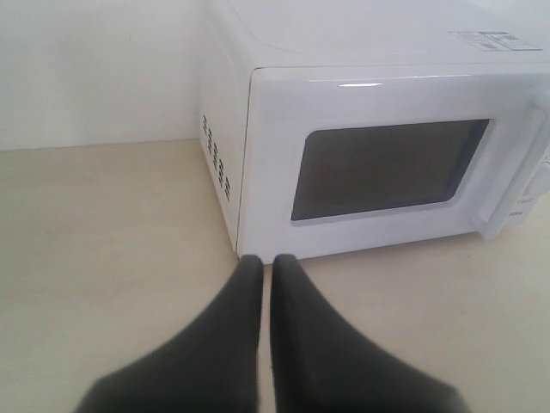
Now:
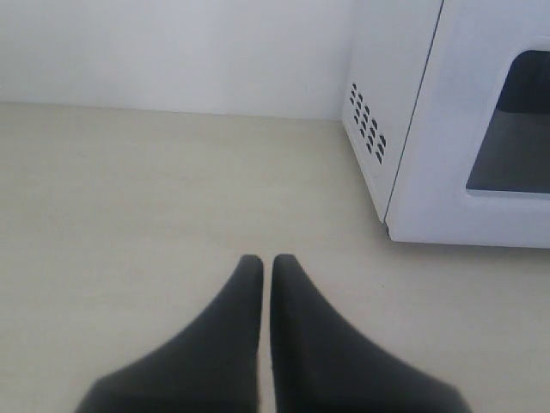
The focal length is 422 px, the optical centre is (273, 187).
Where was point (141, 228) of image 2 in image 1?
[15, 296]
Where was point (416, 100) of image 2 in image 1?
[243, 163]
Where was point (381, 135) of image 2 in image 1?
[226, 177]
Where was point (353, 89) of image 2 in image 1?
[204, 121]
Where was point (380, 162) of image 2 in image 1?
[228, 200]
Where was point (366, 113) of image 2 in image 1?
[215, 150]
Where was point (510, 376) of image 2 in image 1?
hidden
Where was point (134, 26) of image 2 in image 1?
out of view
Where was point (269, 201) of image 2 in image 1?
[138, 242]
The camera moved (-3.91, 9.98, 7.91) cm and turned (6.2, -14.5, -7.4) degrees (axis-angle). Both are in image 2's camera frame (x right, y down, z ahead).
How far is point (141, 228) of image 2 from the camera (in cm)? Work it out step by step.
Same point in image 1: (15, 296)
Lens distortion: small
With the camera's turn undone = (15, 296) rotated by (-6.2, 14.5, 7.4) degrees = (126, 306)
Parallax in y = 306 − 228 = 78 px
Pixels from centre = 306 − 187 = 119 px
Depth = (focal length × move down − pixels from centre × move ahead) / parallax = (422 × 9.98 − 119 × 7.91) / 78 = (4211.56 − 941.29) / 78 = 3270.27 / 78 = 41.9 cm
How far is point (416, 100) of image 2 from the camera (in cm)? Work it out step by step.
Same point in image 1: (243, 163)
Lens distortion: small
With the camera's turn undone = (243, 163) rotated by (-6.2, 14.5, 7.4) degrees = (351, 212)
Parallax in y = 212 − 100 = 112 px
Pixels from centre = 212 − 187 = 25 px
Depth = (focal length × move down − pixels from centre × move ahead) / parallax = (422 × 9.98 − 25 × 7.91) / 112 = (4211.56 − 197.75) / 112 = 4013.81 / 112 = 35.8 cm
